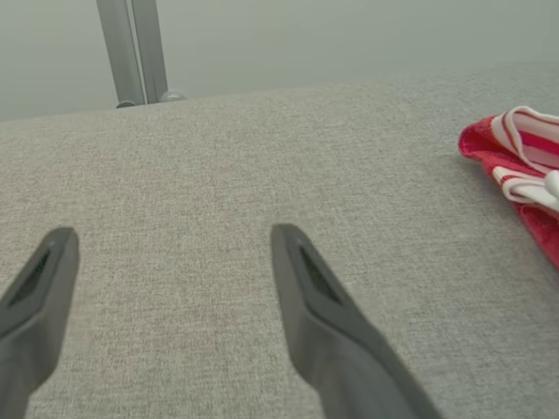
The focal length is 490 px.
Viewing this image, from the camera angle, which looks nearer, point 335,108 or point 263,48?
point 335,108

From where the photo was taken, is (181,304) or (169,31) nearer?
(181,304)

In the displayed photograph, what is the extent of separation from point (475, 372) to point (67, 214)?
19.6 centimetres

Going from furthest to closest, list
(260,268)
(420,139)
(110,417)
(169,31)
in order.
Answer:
(169,31), (420,139), (260,268), (110,417)

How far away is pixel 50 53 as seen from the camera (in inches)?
23.74

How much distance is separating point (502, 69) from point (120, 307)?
357 millimetres

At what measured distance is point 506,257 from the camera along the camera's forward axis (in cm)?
23.5

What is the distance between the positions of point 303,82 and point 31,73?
1.245 ft

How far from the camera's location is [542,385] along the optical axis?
0.615 feet

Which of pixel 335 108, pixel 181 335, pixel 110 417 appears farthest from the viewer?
pixel 335 108

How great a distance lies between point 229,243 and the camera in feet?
0.767

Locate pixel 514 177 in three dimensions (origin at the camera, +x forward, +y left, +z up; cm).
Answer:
(24.7, -10.2, 1.4)

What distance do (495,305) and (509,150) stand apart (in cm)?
8.8

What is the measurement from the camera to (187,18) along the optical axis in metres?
0.620

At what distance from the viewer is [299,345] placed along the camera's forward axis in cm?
9.1

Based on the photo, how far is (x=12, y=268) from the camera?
214 millimetres

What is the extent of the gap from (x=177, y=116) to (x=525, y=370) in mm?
260

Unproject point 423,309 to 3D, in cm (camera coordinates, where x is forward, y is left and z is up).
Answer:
(21.0, -5.4, -3.9)

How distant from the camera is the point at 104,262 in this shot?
8.66 inches

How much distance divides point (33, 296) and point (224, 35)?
2.019 ft

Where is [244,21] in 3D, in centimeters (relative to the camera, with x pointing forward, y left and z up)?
(63.5, 4.4, 24.5)

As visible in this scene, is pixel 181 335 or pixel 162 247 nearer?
pixel 181 335

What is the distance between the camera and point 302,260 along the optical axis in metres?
0.100
